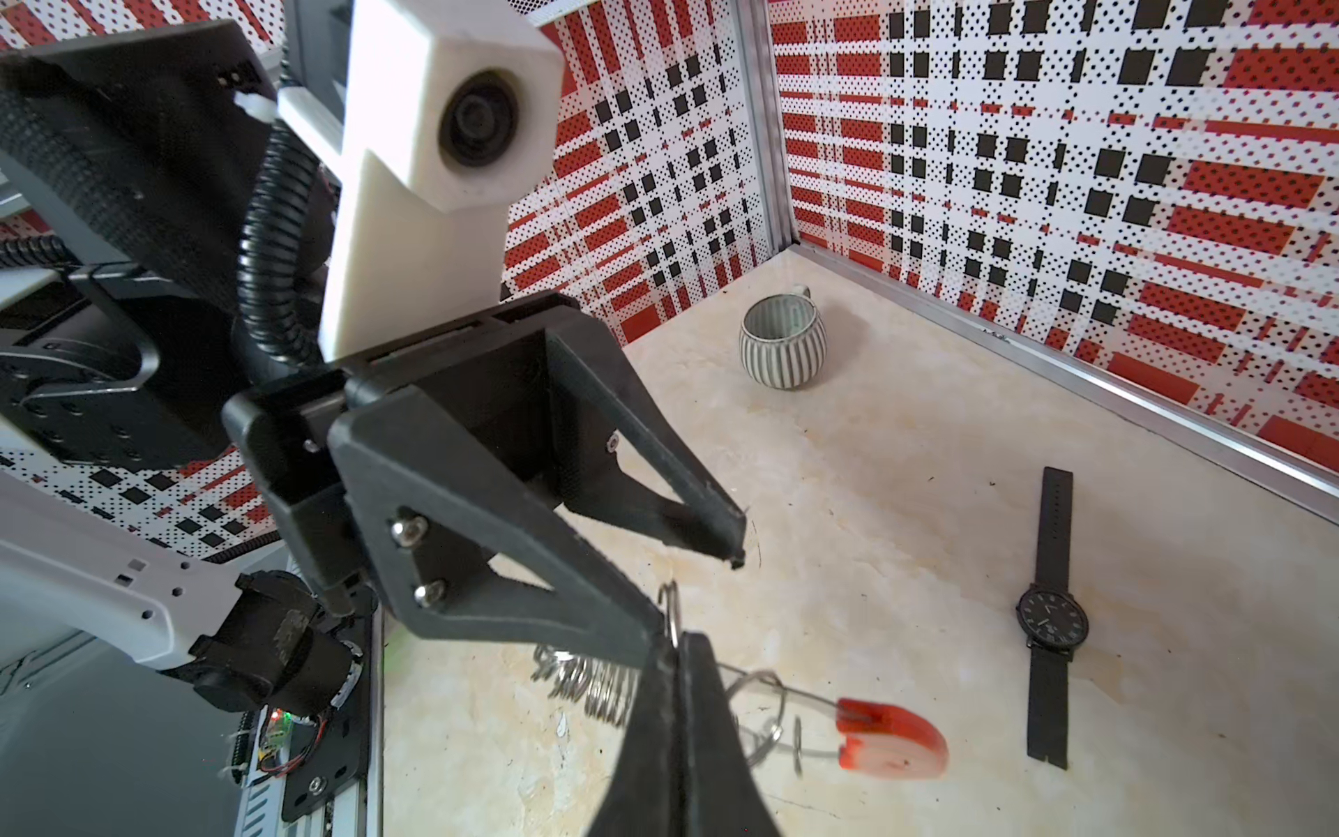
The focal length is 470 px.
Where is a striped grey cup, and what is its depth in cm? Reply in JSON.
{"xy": [774, 347], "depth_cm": 51.5}
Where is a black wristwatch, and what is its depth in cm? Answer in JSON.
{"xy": [1053, 620], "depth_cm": 33.4}
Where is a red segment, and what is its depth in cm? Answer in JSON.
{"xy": [1127, 367], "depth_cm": 46.9}
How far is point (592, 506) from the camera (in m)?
0.16
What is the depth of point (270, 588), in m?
0.40
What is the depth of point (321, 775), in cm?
41.1
